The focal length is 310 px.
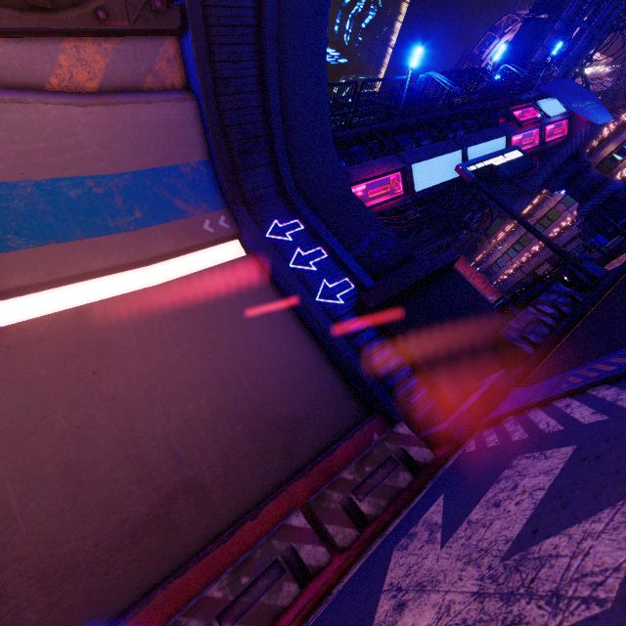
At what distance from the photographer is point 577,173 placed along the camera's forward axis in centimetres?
2698

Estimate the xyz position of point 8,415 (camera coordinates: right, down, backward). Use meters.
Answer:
(-6.02, 2.02, -6.18)

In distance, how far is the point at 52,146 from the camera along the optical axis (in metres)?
7.49

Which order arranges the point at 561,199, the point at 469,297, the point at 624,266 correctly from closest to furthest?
the point at 469,297 < the point at 624,266 < the point at 561,199

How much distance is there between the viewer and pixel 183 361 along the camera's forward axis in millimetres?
7949

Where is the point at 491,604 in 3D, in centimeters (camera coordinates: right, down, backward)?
(137, 224, -240)

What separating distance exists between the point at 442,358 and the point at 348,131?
12726 millimetres

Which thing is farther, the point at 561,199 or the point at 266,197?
the point at 561,199

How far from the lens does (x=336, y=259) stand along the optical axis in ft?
34.1

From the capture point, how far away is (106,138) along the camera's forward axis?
8.08m

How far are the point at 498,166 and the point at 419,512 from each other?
1585 centimetres

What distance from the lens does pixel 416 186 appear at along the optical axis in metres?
16.5

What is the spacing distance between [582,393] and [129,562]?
26.1 feet

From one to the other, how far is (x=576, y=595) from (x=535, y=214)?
5333 centimetres

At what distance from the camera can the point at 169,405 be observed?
7.25 metres

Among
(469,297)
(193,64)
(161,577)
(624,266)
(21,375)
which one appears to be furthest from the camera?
(624,266)

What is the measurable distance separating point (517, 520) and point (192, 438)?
619 cm

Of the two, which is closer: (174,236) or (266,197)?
(174,236)

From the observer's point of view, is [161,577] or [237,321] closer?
[161,577]

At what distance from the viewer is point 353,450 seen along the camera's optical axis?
7297mm

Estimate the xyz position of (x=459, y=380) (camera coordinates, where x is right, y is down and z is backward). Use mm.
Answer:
(4000, 1833, -8562)

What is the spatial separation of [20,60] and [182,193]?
413 cm

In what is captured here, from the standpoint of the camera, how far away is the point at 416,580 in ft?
10.9
